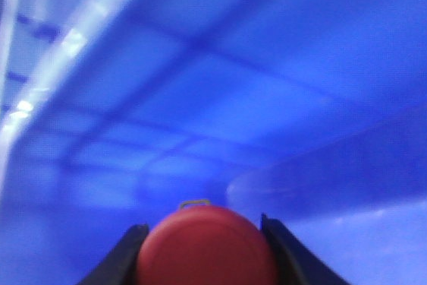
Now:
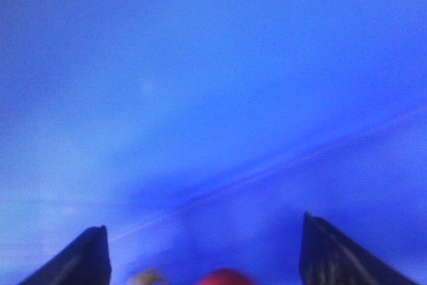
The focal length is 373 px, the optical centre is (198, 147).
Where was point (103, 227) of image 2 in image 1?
on the gripper
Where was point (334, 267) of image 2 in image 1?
on the gripper
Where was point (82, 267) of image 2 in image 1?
on the gripper
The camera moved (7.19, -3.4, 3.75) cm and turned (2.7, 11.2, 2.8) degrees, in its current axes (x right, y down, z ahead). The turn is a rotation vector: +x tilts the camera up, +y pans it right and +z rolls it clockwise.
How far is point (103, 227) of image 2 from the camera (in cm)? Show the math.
Same point in image 1: it moves with the camera, so can't triangulate
Depth ≈ 11.2 cm
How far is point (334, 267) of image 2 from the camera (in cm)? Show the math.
Same point in image 1: it moves with the camera, so can't triangulate
Depth ≈ 9.3 cm
